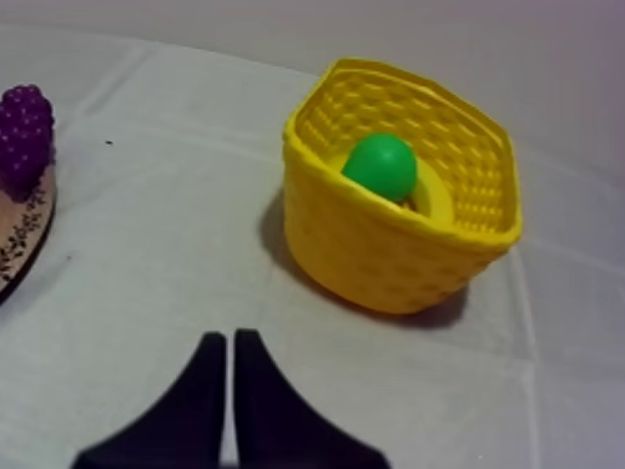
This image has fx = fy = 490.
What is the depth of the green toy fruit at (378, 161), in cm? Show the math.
Real span ≈ 6.2 cm
Edge pixels: (353, 148), (416, 180)
Span in pixels = sqrt((416 - 353)^2 + (180 - 148)^2) = 71 px
Distance from the camera = focal length * real span / span in pixels = 490 * 6.2 / 71 = 42.8 cm
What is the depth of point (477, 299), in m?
0.377
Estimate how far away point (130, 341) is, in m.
0.298
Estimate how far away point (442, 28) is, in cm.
55.2
